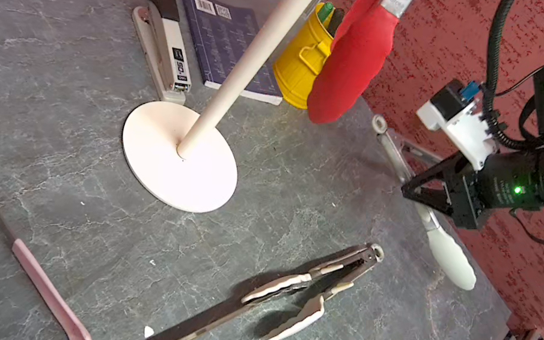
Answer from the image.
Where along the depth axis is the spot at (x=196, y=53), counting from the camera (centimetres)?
It's roughly 56.9 cm from the lens.
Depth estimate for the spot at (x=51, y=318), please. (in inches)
Roughly 11.0 in.
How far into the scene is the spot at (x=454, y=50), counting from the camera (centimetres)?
The depth is 76.4 cm.
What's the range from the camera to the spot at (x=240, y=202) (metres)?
The camera is 0.467 m from the spot at (x=240, y=202).
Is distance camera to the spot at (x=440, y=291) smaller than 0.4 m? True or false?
False
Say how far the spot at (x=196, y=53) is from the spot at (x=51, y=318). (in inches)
approx 15.4 in
